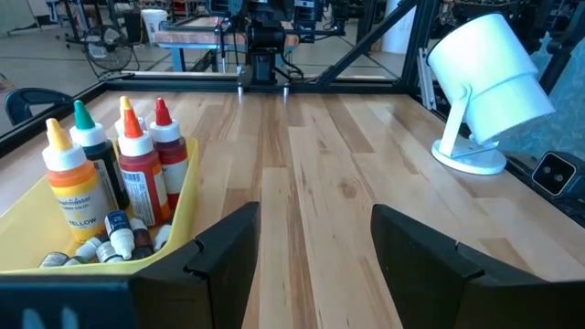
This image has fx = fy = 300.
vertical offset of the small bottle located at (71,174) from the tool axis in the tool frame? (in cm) 3.4 down
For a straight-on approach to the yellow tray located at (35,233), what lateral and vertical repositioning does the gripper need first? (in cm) 23.1 left and 8.3 down
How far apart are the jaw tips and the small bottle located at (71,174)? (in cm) 23.8
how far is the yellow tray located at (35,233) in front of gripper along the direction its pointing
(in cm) 11.8
